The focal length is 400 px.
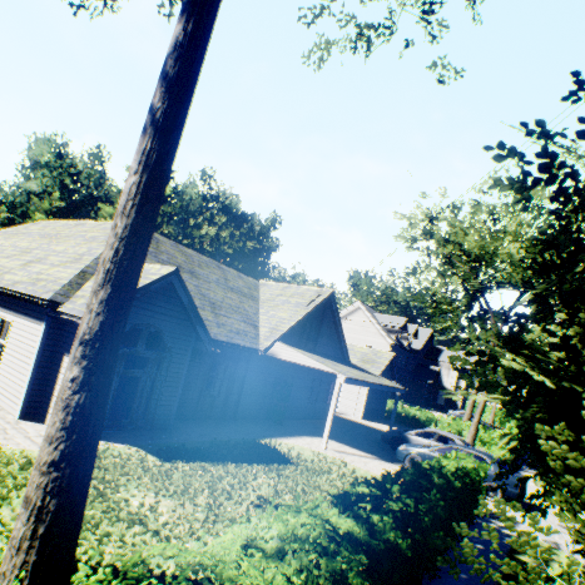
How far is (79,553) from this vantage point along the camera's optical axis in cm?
544

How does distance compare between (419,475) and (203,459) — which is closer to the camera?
(419,475)

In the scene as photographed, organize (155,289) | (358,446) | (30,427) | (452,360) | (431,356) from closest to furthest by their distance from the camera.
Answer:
1. (452,360)
2. (30,427)
3. (155,289)
4. (358,446)
5. (431,356)

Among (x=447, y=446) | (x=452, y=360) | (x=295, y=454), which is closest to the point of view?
(x=452, y=360)

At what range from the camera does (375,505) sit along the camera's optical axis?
6.19 meters

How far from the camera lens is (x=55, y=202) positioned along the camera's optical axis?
5198 centimetres

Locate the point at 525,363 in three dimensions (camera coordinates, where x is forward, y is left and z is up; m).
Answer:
(3.45, -1.93, -0.61)

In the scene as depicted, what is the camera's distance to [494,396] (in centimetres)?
482

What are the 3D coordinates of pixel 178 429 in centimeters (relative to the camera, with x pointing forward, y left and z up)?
(1401, 416, -499)

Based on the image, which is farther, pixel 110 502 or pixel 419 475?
pixel 419 475

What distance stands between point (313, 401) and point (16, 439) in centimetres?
1785

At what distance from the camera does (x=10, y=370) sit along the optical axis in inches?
450

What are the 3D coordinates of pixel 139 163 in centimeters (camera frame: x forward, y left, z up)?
(522, 200, 166)

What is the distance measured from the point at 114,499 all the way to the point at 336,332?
19.4m

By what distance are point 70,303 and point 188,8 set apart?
8500mm

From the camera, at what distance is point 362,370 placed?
80.4ft

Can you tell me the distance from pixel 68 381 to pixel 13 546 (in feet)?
6.95

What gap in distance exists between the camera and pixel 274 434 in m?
17.5

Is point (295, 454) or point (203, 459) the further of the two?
point (295, 454)

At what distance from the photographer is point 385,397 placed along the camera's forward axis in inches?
1375

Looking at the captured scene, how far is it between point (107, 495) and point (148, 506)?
0.83 m

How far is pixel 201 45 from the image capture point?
553 cm

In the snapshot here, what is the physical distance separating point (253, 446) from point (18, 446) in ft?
25.3
